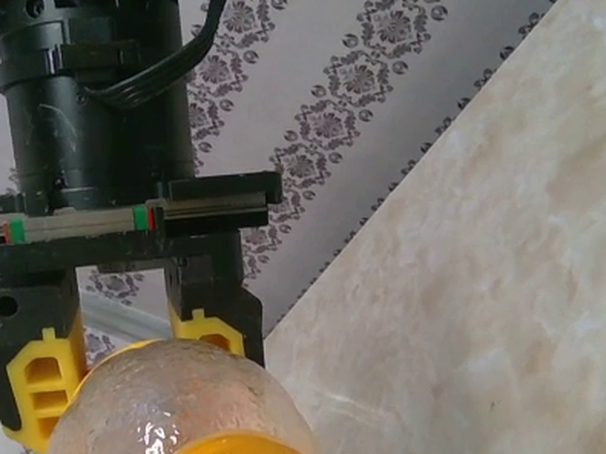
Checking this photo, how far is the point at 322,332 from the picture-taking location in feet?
2.044

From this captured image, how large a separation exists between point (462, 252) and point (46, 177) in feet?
1.136

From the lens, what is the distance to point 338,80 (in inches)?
24.42

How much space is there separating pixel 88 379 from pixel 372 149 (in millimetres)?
555

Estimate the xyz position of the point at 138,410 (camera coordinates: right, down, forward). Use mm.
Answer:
(-33, 37, 118)

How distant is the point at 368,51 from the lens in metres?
0.599

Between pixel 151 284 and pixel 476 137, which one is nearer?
pixel 476 137

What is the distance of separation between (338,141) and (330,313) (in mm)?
185

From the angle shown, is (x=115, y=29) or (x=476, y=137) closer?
(x=115, y=29)

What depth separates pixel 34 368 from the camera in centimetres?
17.3

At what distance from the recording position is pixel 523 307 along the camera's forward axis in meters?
0.371

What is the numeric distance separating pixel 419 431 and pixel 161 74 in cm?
31.8

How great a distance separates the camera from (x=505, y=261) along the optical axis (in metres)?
0.407

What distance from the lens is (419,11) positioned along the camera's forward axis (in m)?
0.575

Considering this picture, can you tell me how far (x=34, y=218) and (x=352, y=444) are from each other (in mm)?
380

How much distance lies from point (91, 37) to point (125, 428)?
4.24 inches

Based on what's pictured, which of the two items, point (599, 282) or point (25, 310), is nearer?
point (25, 310)

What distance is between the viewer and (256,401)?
11.9 centimetres

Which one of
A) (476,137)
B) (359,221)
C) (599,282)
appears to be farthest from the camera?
(359,221)

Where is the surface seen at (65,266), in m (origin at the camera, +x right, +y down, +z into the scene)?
(-0.066, 0.011, 0.161)

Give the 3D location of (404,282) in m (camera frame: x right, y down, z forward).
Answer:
(0.084, 0.048, 0.514)

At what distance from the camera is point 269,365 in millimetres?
731

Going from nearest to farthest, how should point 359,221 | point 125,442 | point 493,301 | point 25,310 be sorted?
1. point 125,442
2. point 25,310
3. point 493,301
4. point 359,221
